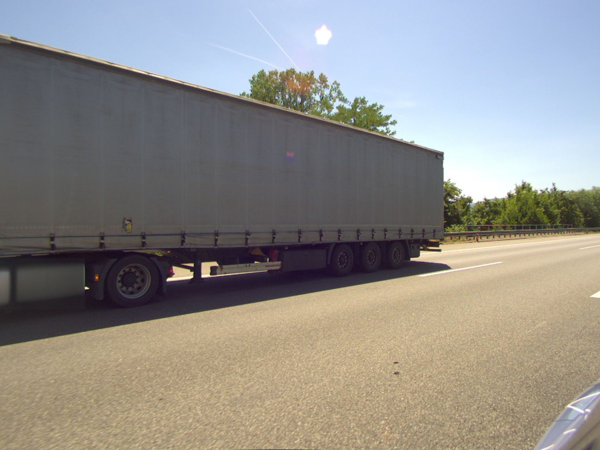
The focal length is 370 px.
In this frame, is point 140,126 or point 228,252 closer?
point 140,126

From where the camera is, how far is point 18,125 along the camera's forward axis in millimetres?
5238

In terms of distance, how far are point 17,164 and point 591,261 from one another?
1698 cm

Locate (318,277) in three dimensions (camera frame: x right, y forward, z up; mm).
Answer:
(474, 9723, -1313)

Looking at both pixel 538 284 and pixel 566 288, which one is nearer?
pixel 566 288

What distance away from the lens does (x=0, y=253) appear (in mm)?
5113

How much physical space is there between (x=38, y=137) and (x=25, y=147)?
8.9 inches

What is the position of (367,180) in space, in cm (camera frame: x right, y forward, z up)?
(193, 1086, 124)

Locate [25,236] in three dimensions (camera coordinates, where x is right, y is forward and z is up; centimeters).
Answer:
(-403, 526, -17)

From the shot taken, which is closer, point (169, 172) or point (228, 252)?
point (169, 172)

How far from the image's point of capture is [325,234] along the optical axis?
379 inches

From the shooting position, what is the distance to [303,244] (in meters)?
9.97

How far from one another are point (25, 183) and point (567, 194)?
77922 mm

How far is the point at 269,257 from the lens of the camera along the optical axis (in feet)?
29.9

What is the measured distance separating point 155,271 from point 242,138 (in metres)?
3.21

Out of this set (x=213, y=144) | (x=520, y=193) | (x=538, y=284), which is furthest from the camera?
(x=520, y=193)

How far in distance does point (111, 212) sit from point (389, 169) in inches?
322

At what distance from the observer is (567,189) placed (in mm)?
65700

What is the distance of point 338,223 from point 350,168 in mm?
1556

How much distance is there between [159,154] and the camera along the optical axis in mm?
6641

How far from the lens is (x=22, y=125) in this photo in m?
5.24

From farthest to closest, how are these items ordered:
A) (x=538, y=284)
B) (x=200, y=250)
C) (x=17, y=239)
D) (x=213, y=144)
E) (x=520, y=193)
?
1. (x=520, y=193)
2. (x=538, y=284)
3. (x=200, y=250)
4. (x=213, y=144)
5. (x=17, y=239)

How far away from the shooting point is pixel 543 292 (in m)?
7.91
